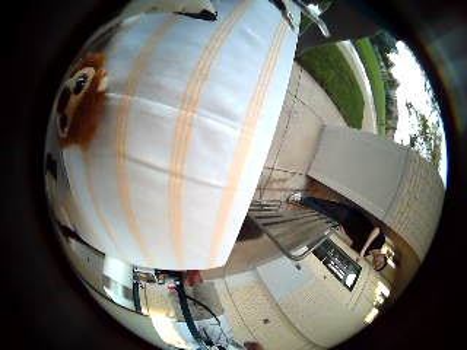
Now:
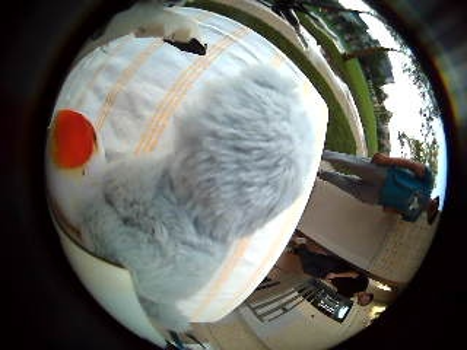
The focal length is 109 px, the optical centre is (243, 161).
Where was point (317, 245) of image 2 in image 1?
[329, 194]
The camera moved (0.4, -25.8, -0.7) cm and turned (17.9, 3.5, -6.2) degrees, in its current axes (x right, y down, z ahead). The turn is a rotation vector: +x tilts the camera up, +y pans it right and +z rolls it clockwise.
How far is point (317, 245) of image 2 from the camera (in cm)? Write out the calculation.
In image 1: (329, 194)
Lens distortion: too large to triangulate
Estimated depth ≈ 117.7 cm
